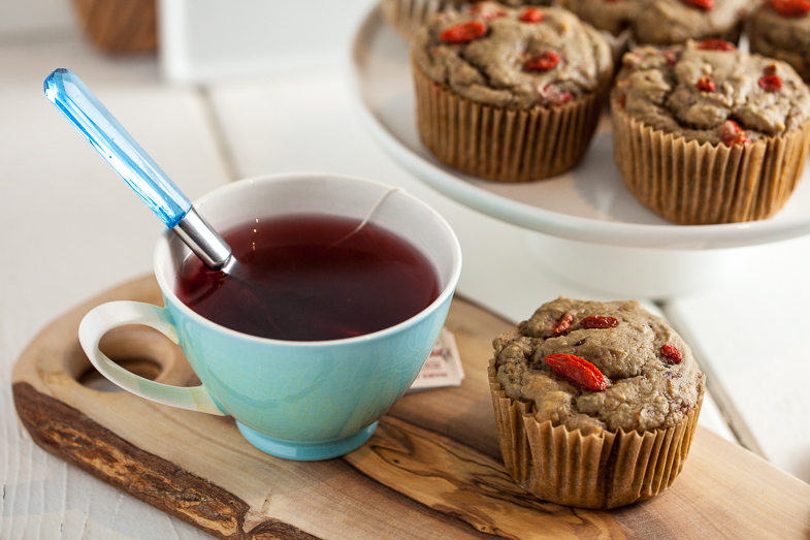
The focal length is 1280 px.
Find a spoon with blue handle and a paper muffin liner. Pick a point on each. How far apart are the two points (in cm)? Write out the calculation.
Spoon with blue handle: pixel (135, 167), depth: about 40.3 cm
Paper muffin liner: pixel (588, 455), depth: about 40.5 cm
Difference across the image: about 17.0 cm
Depth difference = 40.5 - 40.3 = 0.2 cm
Total distance = sqrt(difference across the image^2 + depth difference^2) = sqrt(17.0^2 + 0.2^2) = 17.0 cm
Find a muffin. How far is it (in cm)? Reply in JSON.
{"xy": [594, 403], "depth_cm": 40.8}
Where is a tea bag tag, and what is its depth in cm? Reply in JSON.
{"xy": [441, 366], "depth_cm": 47.4}
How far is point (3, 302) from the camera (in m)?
0.551
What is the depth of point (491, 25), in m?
0.559
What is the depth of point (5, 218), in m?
0.612
